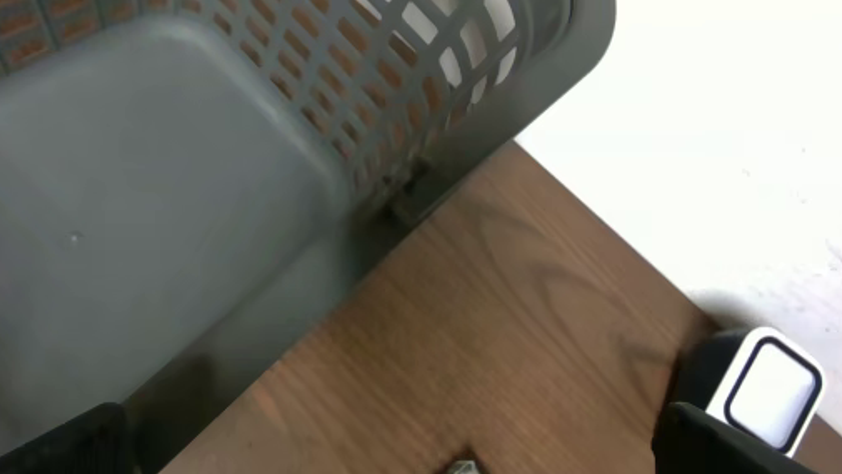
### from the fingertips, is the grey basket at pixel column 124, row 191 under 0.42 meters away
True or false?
true

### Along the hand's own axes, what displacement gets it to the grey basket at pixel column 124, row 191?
left 0.179 meters; down 0.056 meters; forward 0.272 meters

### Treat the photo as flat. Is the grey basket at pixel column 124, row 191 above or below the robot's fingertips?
above

